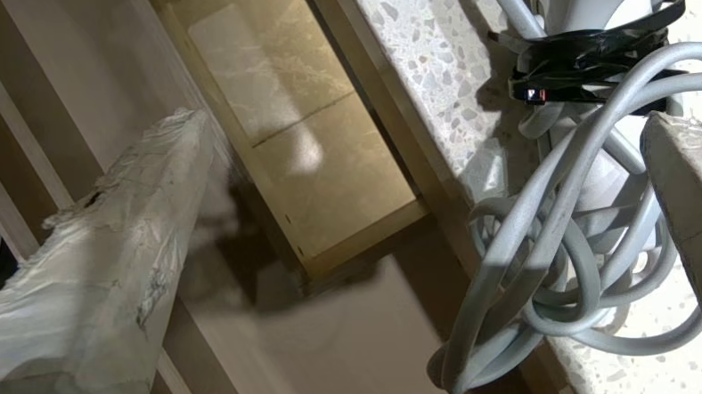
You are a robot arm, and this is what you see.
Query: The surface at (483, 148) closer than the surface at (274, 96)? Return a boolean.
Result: True
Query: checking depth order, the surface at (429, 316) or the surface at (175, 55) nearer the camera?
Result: The surface at (175, 55).
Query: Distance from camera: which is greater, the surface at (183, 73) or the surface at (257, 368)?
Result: The surface at (257, 368).
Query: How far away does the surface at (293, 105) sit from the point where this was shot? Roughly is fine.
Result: 74cm.
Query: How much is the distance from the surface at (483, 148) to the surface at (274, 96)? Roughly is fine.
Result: 57cm.
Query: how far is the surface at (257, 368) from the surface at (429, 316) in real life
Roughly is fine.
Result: 23cm.
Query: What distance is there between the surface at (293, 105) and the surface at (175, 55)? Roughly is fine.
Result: 16cm.
